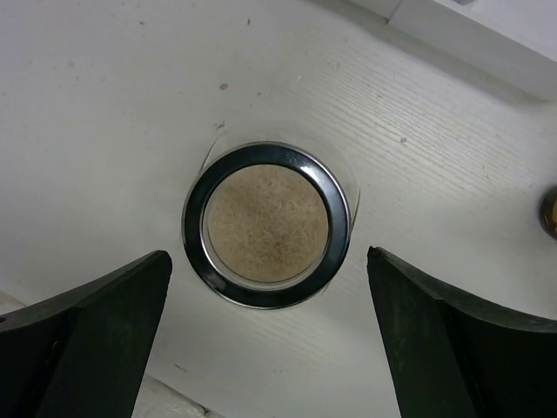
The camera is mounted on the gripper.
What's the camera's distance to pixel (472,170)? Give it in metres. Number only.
0.239

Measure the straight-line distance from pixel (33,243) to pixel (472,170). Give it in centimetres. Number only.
31.3

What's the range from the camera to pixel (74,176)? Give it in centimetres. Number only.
23.8

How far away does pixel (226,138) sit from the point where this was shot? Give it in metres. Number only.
0.237

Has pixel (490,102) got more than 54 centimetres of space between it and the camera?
Nope

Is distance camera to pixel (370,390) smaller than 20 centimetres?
Nope

